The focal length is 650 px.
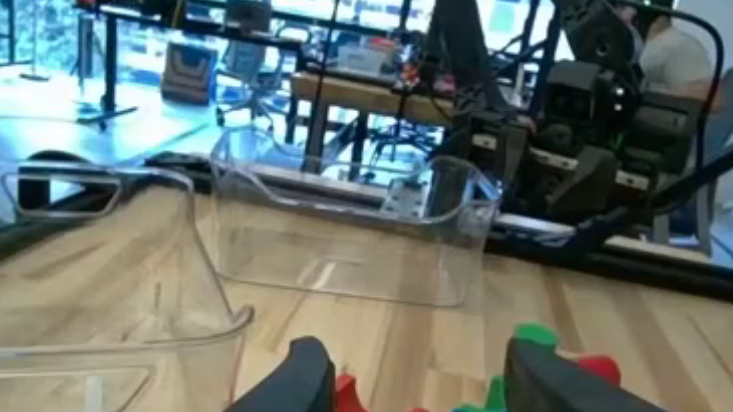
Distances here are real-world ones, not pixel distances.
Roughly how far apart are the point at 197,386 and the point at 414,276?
36.2 centimetres

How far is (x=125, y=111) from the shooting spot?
4199mm

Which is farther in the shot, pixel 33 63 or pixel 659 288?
pixel 33 63

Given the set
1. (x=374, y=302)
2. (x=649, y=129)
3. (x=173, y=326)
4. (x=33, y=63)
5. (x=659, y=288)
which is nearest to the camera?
(x=173, y=326)

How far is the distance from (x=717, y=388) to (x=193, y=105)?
12.396 feet

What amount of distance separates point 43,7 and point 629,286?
164.94 inches

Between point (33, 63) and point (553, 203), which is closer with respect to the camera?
point (553, 203)

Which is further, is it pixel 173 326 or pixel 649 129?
pixel 649 129

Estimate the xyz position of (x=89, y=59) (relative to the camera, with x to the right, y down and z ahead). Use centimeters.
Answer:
(-170.2, -89.4, 404.7)

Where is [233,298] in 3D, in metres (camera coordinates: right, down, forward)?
(-0.109, 0.076, 0.531)

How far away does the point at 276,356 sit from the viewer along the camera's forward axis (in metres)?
0.452

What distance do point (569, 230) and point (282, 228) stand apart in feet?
1.123

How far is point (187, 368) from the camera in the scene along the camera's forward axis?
0.900ft

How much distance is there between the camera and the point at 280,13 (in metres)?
3.520

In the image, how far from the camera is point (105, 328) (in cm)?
45.2

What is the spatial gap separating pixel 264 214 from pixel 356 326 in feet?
0.724

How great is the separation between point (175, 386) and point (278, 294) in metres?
0.274

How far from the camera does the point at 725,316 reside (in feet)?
2.216

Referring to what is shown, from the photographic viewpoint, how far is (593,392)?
0.267 ft

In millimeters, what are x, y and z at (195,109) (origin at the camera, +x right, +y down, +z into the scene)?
(-1045, -583, 4024)

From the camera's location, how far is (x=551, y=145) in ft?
2.058

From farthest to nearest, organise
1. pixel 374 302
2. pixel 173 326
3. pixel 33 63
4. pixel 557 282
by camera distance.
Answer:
pixel 33 63
pixel 557 282
pixel 374 302
pixel 173 326

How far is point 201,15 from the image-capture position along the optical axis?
11.721ft
